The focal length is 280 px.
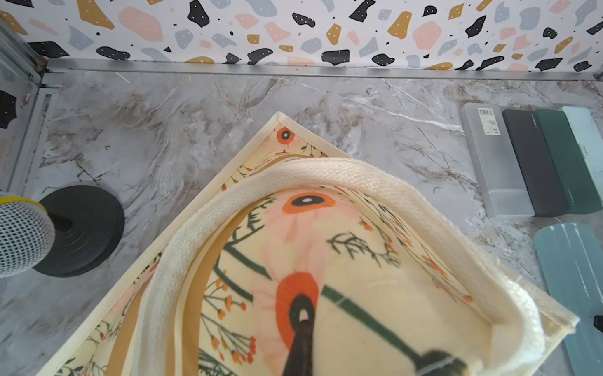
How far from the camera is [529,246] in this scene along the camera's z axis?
444 millimetres

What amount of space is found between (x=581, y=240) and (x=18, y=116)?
94.3 centimetres

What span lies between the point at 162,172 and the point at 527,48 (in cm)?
74.5

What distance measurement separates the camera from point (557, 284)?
0.408 meters

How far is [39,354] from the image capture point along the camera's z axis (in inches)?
13.75

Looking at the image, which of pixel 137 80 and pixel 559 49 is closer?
pixel 137 80

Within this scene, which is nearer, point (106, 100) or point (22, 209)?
point (22, 209)

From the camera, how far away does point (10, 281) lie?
0.371 m

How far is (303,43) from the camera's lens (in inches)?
19.83

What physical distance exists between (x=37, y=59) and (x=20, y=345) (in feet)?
1.355

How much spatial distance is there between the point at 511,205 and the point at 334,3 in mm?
437

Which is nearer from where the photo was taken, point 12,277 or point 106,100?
point 12,277

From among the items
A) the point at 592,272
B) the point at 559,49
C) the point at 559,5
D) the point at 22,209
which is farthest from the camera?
the point at 559,49

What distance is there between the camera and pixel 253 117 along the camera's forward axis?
48.0 centimetres

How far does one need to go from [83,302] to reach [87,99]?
0.948 ft

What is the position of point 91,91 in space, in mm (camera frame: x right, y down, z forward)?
(-336, -148, 470)

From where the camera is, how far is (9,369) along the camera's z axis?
1.125 ft

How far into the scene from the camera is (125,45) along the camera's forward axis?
0.487 metres

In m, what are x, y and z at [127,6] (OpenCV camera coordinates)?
(-0.260, -0.257, 0.429)

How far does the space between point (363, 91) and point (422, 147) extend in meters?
0.150

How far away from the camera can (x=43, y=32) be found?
0.458 metres

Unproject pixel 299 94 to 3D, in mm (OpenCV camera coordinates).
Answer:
(-2, -162, 504)

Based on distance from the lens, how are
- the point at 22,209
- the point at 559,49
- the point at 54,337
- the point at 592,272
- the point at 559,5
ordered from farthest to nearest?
the point at 559,49, the point at 559,5, the point at 592,272, the point at 54,337, the point at 22,209
